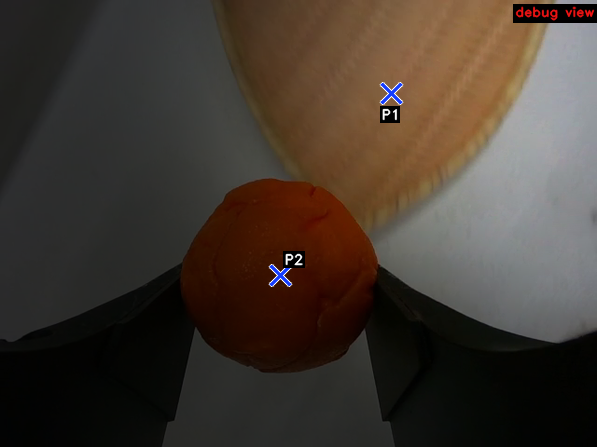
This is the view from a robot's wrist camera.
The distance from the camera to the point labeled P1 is 0.261 m.
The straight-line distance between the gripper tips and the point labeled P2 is 0.050 m.
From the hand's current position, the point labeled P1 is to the right.
